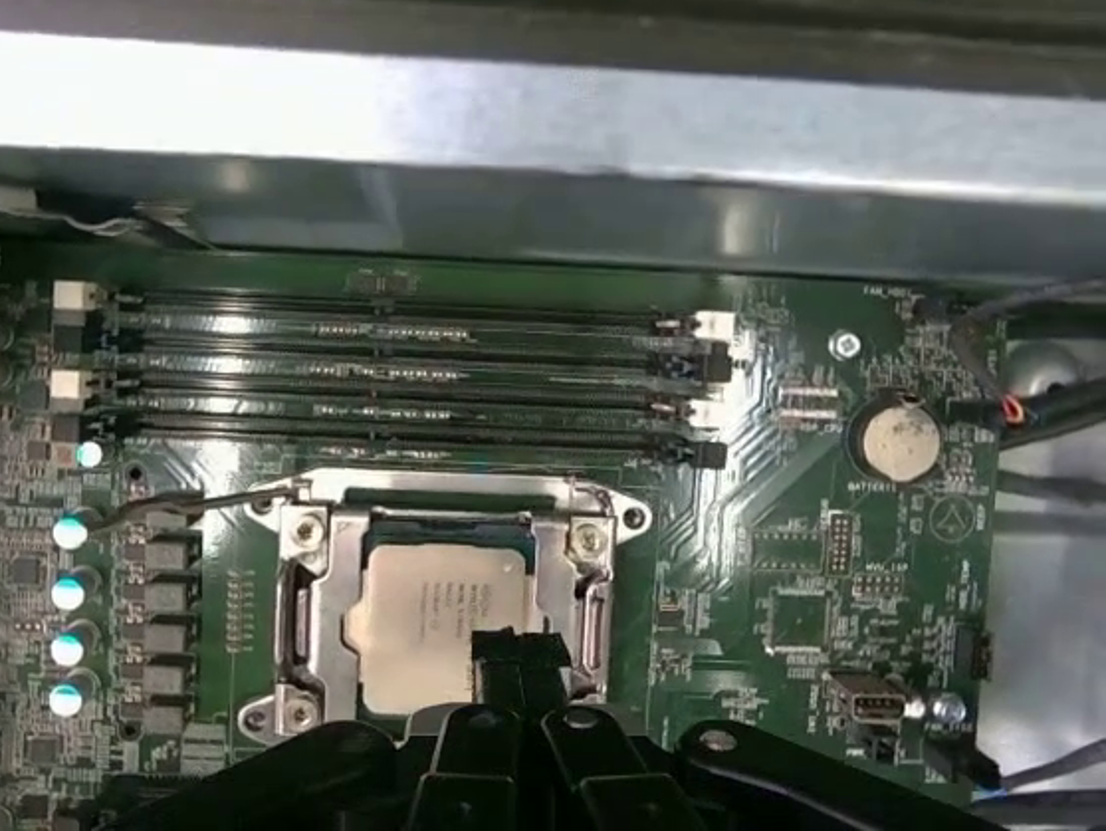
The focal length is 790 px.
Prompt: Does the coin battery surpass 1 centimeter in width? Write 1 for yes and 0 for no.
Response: 1

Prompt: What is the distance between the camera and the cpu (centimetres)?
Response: about 19.4 centimeters

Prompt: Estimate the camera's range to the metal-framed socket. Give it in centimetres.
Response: about 19.8 centimeters

